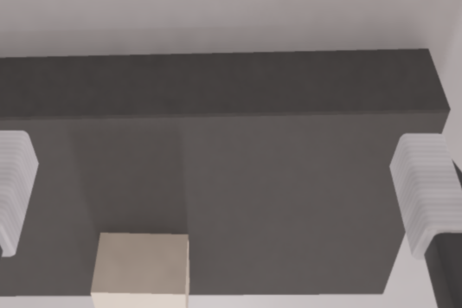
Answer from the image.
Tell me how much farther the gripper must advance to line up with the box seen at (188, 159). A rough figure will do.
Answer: It's 0.05 m.
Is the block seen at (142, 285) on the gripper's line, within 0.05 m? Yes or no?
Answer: no
